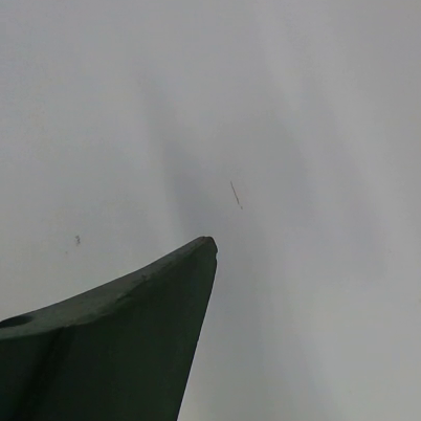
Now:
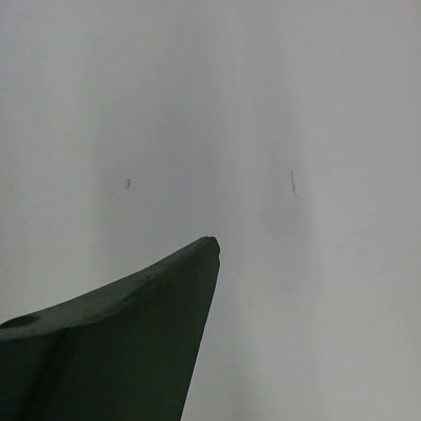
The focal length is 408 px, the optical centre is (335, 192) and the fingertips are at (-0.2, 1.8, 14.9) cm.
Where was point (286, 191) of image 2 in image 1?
[233, 205]
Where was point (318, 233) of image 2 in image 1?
[276, 240]
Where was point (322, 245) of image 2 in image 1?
[283, 253]
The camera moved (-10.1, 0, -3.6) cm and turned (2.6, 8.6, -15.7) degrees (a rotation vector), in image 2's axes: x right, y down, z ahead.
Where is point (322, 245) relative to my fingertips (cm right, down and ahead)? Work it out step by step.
Match in image 1: (283, 253)
Lens distortion: small
With the camera's turn undone = (283, 253) rotated by (-2.6, -8.6, 15.7) degrees = (201, 249)
Disparity in x = 201 - 322 = -121 px
Pixels from centre = 201 - 335 = -134 px
Depth = (focal length × move right - pixels from centre × move ahead) / disparity = (408 × (-10.1) - (-134) × (-3.6)) / (-121) = (-4120.8 - 482.4) / (-121) = -4603.2 / (-121) = 38.0 cm
Right of the camera = (x - centre x) × depth / focal length = (322 - 335) × 38.0 / 408 = -1.2 cm
Down from the camera = (y - centre y) × depth / focal length = (245 - 192) × 38.0 / 408 = 4.9 cm
Offset = (right, down, depth) - fingertips = (-1.2, 4.9, 38.0) - (-0.2, 1.8, 14.9) = (-1.0, 3.1, 23.1) cm
Between the fingers? no
